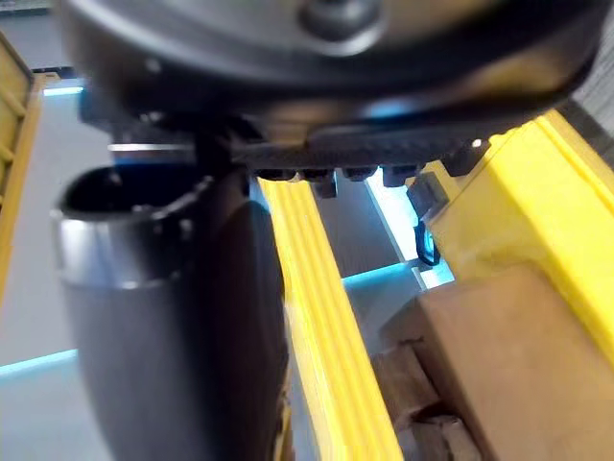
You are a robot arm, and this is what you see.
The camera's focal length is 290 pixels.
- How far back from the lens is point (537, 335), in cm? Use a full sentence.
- The camera depth at point (537, 335) is 49.4 cm.
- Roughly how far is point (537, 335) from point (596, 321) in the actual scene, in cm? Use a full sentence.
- Point (537, 335) and point (596, 321) sit about 11.9 cm from each other.
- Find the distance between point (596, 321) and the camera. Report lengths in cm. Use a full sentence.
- The estimated depth of point (596, 321) from the camera is 50.6 cm.
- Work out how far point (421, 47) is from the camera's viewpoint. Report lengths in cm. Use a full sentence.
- From the lens, point (421, 47) is about 4.4 cm away.
